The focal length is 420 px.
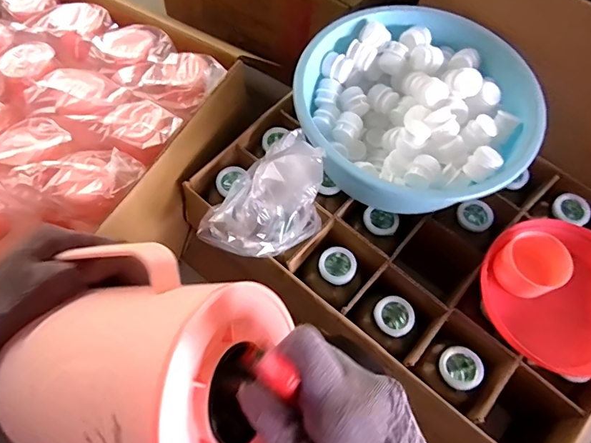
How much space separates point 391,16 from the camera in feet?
2.47

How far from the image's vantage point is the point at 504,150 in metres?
0.69

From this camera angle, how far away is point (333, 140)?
698 millimetres

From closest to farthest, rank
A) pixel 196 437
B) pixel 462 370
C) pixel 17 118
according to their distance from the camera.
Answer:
pixel 196 437
pixel 462 370
pixel 17 118

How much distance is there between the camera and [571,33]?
0.71 metres

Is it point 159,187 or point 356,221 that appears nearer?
point 159,187

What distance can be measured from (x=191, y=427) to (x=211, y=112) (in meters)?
0.60

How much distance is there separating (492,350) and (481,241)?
19.0 centimetres

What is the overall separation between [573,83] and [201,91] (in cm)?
63.5

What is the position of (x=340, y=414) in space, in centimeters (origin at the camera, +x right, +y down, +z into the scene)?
(2.0, 8.6, 18.3)

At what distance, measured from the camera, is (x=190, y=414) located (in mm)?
207

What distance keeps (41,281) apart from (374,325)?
0.51m

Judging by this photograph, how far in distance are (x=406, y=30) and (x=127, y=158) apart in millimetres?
518

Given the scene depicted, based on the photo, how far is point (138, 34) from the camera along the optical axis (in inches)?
30.26

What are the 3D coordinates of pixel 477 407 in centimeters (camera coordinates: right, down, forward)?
(26.8, 27.5, 61.6)

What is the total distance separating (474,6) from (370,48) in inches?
8.34

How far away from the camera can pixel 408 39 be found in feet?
2.40

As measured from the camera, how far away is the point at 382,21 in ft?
2.46

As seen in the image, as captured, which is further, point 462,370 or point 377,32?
point 377,32

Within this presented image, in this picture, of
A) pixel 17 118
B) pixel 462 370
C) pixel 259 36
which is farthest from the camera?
pixel 259 36

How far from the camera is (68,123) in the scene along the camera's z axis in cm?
68.2

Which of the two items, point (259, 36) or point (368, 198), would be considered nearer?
point (368, 198)

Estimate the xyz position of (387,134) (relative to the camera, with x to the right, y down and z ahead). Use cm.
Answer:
(15.2, -14.3, 70.8)
